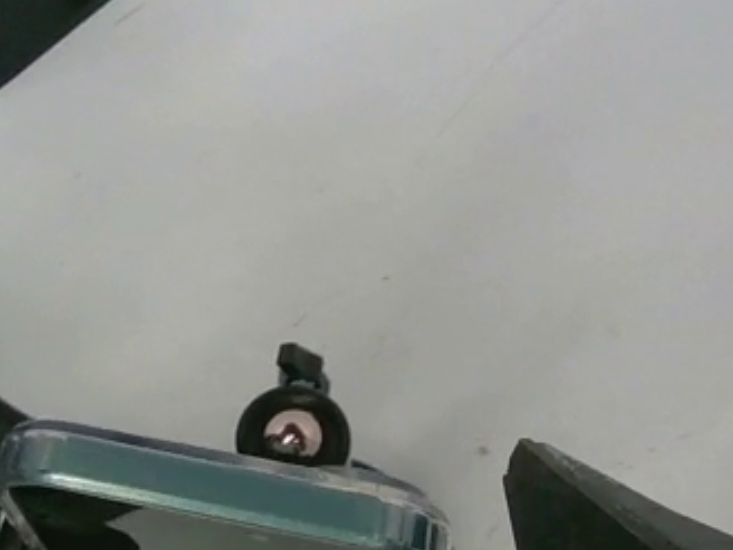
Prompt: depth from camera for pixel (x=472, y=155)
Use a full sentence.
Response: Looking through the camera, pixel (x=472, y=155) is about 47.7 centimetres away.

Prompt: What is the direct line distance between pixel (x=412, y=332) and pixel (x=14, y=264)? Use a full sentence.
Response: Pixel (x=412, y=332) and pixel (x=14, y=264) are 20.7 centimetres apart.

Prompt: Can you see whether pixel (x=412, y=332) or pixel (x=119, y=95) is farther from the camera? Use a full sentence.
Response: Depth comparison of pixel (x=412, y=332) and pixel (x=119, y=95): the farther is pixel (x=119, y=95).

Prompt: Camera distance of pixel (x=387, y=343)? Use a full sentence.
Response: Pixel (x=387, y=343) has a depth from the camera of 41.7 centimetres.

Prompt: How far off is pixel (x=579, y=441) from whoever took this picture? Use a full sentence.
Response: Measured from the camera, pixel (x=579, y=441) is 39.1 centimetres away.

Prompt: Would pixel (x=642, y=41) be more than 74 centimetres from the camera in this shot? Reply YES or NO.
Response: NO

